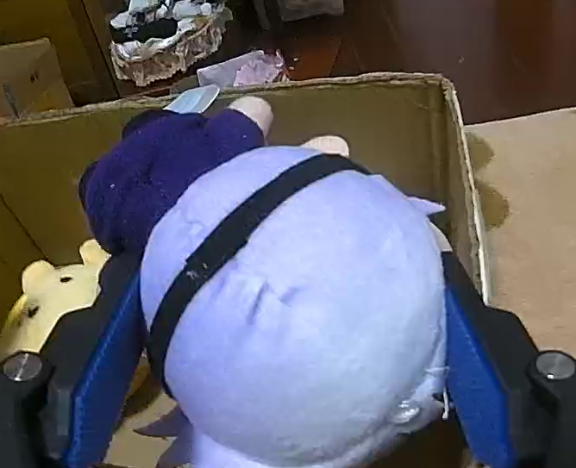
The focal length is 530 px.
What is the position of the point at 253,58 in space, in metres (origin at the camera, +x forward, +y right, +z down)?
(1.105, -0.076, -0.379)

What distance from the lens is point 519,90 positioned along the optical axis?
111.4cm

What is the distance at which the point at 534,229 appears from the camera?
0.836ft

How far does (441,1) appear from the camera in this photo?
1458 mm

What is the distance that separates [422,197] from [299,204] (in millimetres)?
129

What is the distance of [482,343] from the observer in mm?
87

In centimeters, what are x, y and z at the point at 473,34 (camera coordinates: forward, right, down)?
(130.6, 51.0, -52.6)

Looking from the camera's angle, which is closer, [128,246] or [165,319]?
[165,319]

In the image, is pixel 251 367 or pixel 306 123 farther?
pixel 306 123

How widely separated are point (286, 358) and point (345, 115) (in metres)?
0.13

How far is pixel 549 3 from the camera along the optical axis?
135.3 cm

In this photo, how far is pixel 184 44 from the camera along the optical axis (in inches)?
43.67

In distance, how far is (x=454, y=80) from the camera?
1.17 meters

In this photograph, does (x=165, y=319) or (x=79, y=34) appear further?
(x=79, y=34)

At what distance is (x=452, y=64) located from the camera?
122.1 cm

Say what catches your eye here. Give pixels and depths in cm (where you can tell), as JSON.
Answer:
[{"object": "yellow plush", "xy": [51, 302]}, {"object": "lavender plush doll", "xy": [291, 312], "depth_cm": 9.0}]

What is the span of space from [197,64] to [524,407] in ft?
3.91

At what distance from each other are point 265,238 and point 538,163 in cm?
24.4
